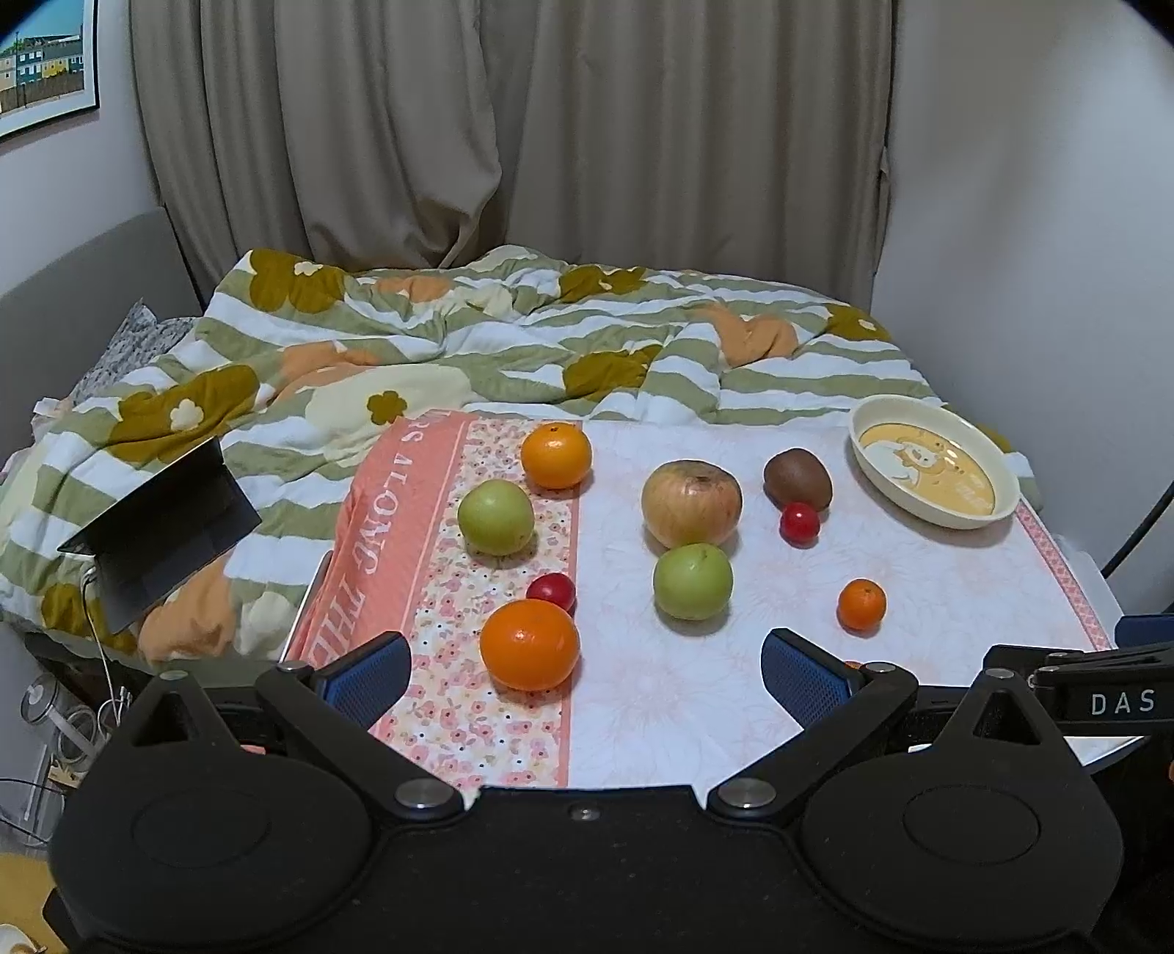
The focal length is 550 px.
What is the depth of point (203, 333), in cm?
92.7
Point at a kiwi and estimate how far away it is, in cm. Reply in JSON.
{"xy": [792, 475], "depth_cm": 42.8}
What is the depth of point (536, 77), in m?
1.072
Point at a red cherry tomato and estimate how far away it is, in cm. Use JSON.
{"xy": [552, 588], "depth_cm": 35.6}
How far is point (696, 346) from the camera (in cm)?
95.9
